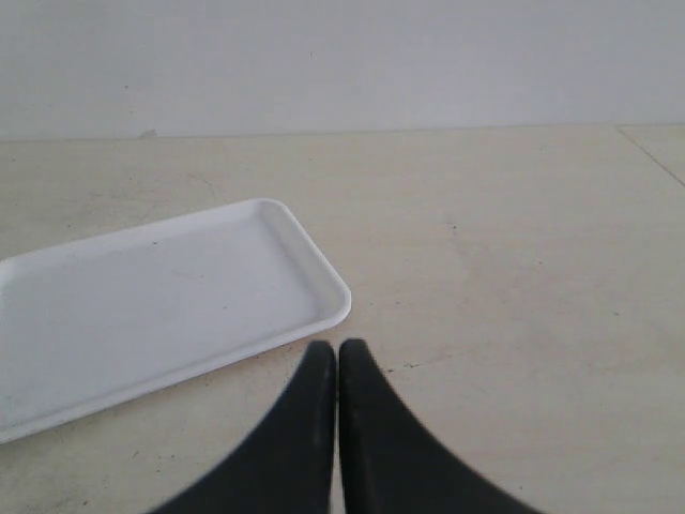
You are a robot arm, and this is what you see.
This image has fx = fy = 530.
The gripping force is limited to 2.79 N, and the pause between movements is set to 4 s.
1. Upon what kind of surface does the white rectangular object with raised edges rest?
A pale, wood-like surface
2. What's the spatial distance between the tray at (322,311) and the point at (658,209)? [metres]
0.344
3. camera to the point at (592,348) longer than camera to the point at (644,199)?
no
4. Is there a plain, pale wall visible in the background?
Yes, there is
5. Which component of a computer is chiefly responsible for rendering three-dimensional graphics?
The graphics processing unit
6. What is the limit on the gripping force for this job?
The gripping force is limited to 2.79 N.
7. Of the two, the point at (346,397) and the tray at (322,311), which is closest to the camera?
point at (346,397)
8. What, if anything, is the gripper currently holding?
The gripper is not holding anything.
